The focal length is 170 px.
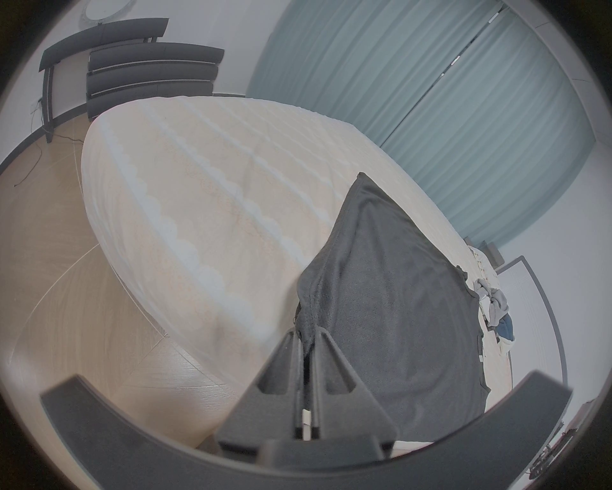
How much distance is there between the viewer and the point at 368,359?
13.0cm

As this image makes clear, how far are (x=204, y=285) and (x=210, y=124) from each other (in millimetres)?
263

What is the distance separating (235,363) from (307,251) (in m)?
0.12

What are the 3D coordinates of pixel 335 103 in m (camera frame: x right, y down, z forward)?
(0.290, -1.361, 1.269)

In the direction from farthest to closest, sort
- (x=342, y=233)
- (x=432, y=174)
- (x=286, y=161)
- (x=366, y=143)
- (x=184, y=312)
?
1. (x=432, y=174)
2. (x=366, y=143)
3. (x=286, y=161)
4. (x=342, y=233)
5. (x=184, y=312)

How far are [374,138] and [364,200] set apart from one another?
57.20 inches

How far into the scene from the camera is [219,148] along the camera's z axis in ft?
0.62

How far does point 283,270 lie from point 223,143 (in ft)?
0.66

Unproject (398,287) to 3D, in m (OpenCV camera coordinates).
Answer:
(0.129, 0.058, 0.207)

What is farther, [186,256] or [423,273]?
[423,273]

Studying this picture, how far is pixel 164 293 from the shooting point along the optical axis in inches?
4.09

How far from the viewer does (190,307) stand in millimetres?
104

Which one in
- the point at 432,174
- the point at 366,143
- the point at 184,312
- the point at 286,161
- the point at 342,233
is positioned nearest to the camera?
the point at 184,312

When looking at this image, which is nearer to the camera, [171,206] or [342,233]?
[171,206]

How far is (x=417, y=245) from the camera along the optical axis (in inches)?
12.57

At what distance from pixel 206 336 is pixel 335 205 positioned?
22.4 cm

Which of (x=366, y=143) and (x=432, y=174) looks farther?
(x=432, y=174)

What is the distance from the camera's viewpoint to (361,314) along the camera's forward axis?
0.16 m

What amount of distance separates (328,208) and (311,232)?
6.2 cm

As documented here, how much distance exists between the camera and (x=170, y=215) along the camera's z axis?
11.4 centimetres

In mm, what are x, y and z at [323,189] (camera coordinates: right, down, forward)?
(28, -88, 252)

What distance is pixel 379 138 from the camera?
4.161ft

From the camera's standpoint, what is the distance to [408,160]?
4.055 feet
